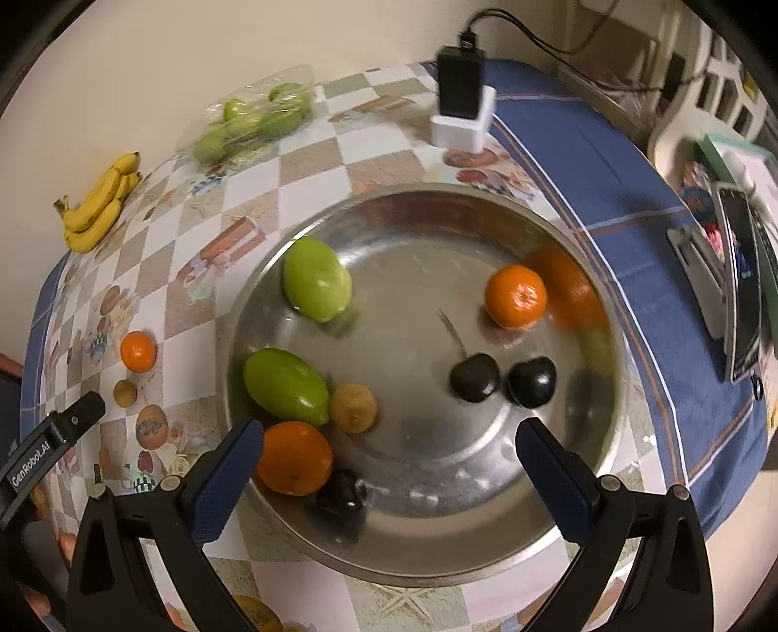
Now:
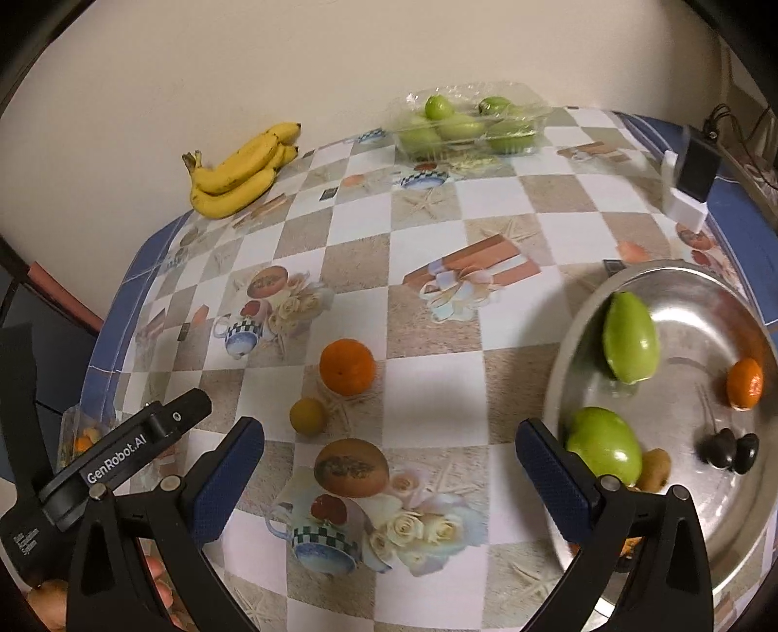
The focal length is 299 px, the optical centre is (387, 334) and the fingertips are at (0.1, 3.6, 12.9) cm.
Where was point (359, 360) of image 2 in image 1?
[141, 345]
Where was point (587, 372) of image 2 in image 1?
[281, 320]
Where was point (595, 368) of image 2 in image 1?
[292, 314]
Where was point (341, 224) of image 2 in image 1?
[150, 240]
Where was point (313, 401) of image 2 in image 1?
[128, 383]
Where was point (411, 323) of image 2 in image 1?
[177, 309]
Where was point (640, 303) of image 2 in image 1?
[321, 245]
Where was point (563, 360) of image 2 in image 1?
[236, 316]
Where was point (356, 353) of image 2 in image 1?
[138, 340]
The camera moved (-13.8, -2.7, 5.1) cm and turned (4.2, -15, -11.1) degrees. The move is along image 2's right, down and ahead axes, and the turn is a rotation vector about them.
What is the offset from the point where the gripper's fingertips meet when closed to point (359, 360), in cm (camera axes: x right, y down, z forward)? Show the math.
In image 1: (141, 345)
Lens distortion: too large to triangulate
Depth ≈ 18.1 cm
Right of the camera = (x - centre x) * depth / focal length = (359 - 387) * 18.1 / 299 = -1.7 cm
Down from the camera = (y - centre y) * depth / focal length = (360 - 334) * 18.1 / 299 = 1.6 cm
Offset = (right, down, depth) - fingertips = (-1.7, 1.6, 18.1) - (0.1, 3.6, 12.9) = (-1.8, -2.0, 5.2) cm
Would the fingertips close on that exact spot? no
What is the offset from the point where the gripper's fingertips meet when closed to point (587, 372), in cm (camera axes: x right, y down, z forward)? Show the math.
In image 1: (281, 320)
Lens distortion: too large to triangulate
Depth ≈ 15.0 cm
Right of the camera ≈ 12.1 cm
Down from the camera ≈ 2.3 cm
Offset = (right, down, depth) - fingertips = (12.1, 2.3, 15.0) - (0.1, 3.6, 12.9) = (12.0, -1.3, 2.1) cm
Would the fingertips close on that exact spot? no
